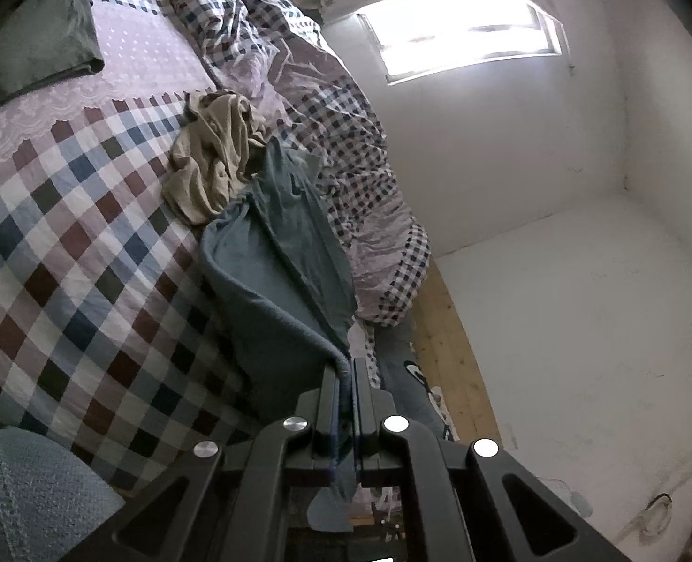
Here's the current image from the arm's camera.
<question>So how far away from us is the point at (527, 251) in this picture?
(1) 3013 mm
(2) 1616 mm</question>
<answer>(2) 1616 mm</answer>
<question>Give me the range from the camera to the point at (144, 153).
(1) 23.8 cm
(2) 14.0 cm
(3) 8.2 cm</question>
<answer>(1) 23.8 cm</answer>
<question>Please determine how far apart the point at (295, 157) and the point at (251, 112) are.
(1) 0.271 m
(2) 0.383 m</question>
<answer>(1) 0.271 m</answer>
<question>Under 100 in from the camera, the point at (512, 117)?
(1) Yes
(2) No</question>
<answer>(1) Yes</answer>
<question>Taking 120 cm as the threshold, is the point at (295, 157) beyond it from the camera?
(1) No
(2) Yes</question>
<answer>(1) No</answer>
